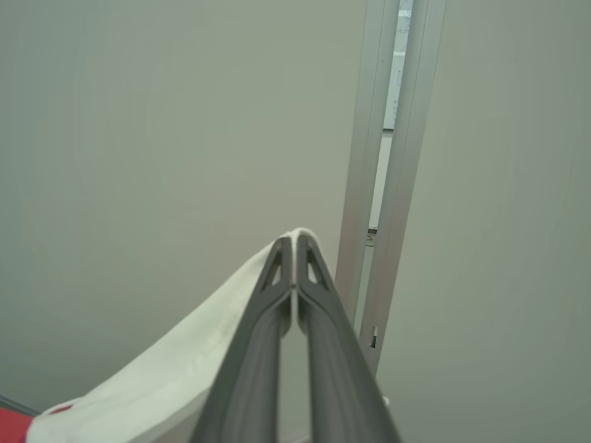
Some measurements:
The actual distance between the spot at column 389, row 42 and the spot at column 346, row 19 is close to 60 millimetres.
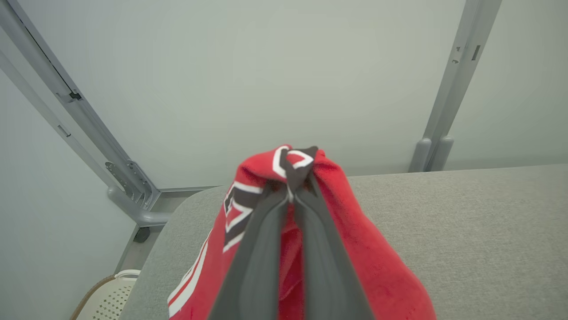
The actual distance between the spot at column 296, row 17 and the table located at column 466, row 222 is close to 480 millimetres.
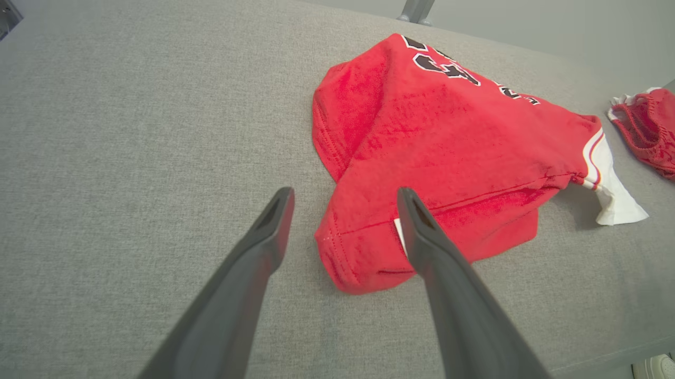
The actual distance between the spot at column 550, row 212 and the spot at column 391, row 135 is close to 201 millimetres.
